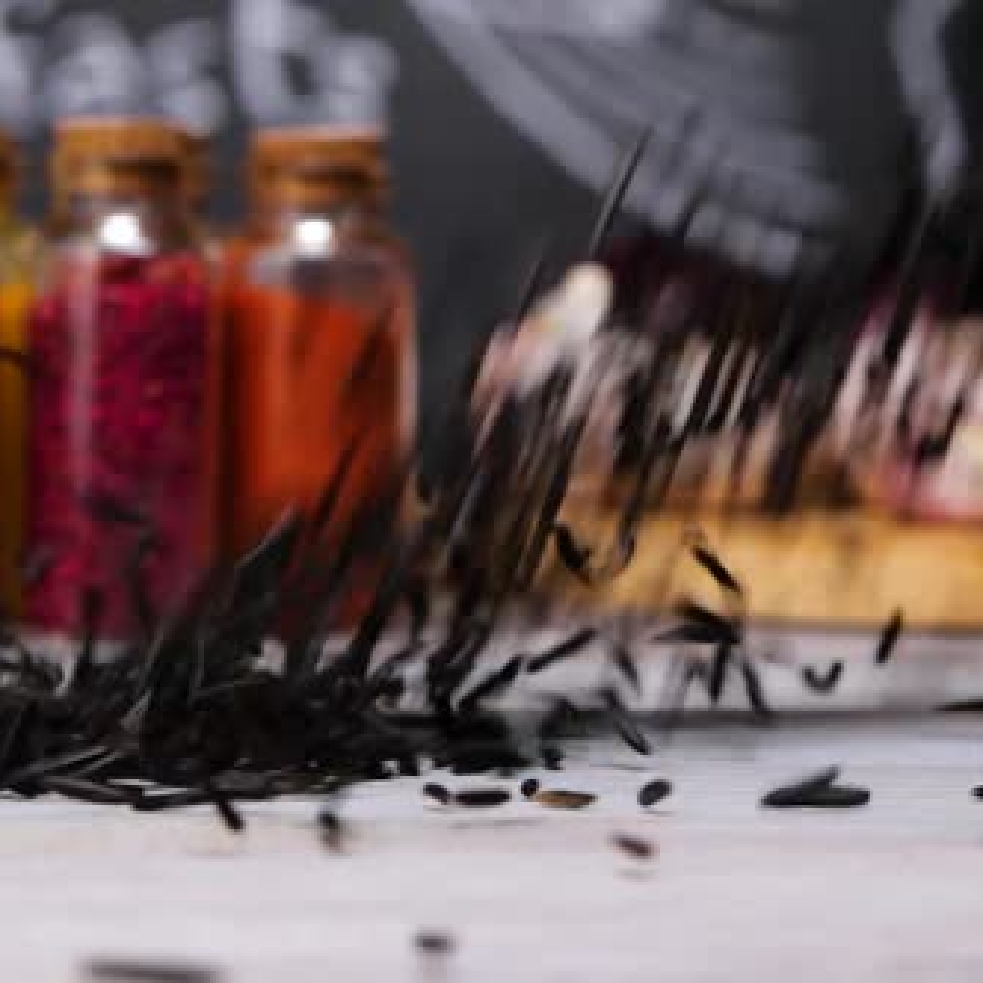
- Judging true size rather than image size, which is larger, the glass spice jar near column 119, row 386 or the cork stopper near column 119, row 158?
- The glass spice jar.
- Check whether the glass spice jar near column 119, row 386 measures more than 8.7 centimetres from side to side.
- No.
